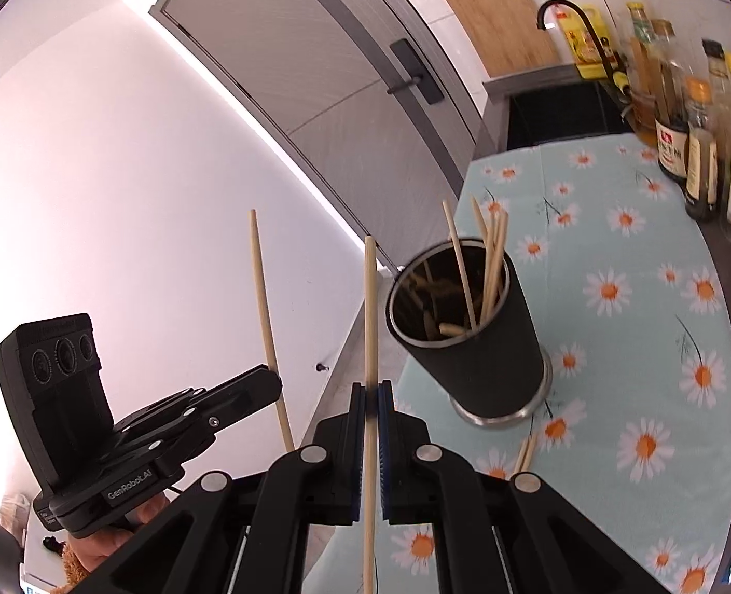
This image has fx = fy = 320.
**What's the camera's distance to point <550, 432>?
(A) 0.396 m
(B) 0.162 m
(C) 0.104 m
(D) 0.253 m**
(D) 0.253 m

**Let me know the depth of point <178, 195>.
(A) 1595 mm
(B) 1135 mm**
(B) 1135 mm

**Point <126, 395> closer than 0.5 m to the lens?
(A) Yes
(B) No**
(B) No

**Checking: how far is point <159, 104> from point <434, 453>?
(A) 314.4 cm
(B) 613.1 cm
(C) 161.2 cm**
(C) 161.2 cm

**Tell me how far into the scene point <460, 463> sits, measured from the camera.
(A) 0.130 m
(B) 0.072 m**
(B) 0.072 m

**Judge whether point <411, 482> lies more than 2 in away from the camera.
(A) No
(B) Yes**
(B) Yes

